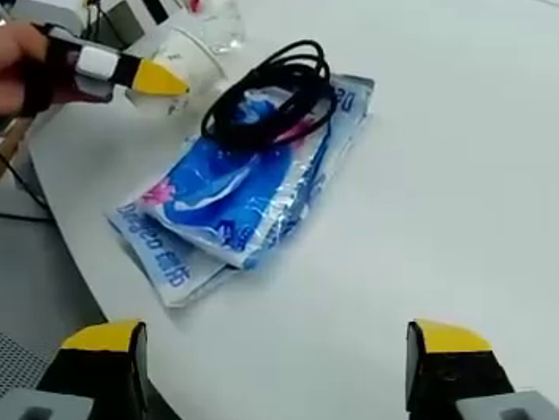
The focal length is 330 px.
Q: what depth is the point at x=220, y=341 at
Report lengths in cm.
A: 18.7cm.
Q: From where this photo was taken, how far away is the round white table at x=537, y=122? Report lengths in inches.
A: 7.6in.
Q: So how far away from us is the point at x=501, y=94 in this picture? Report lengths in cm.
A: 21.9cm.
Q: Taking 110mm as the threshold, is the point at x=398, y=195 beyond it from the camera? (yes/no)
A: Yes.
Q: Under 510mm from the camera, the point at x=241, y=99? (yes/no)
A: Yes.
